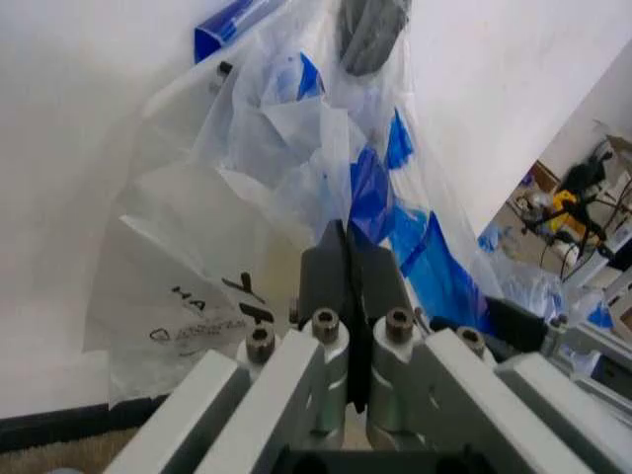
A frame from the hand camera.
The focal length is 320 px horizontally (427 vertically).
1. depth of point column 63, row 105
around 0.235 m
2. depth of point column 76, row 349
around 0.358 m
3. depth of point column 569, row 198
around 3.240 m
